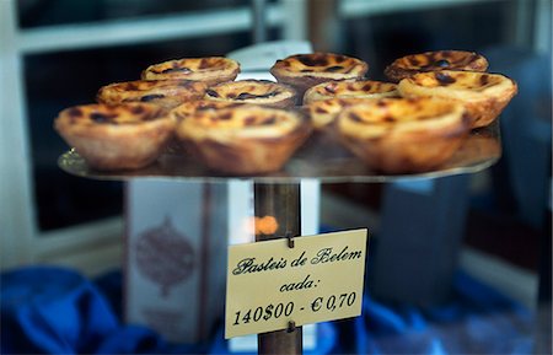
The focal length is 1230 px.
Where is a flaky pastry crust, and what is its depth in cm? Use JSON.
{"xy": [245, 138], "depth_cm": 70.3}
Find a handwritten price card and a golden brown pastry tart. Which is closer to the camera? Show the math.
Handwritten price card: pixel (294, 281), depth ≈ 77.2 cm
Golden brown pastry tart: pixel (403, 133), depth ≈ 69.6 cm
Depths: 69.6 < 77.2
Closer to the camera: golden brown pastry tart
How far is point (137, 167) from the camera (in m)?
0.726
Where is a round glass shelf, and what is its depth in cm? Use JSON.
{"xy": [305, 163], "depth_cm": 71.7}
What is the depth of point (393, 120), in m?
0.714
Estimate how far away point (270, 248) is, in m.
0.759
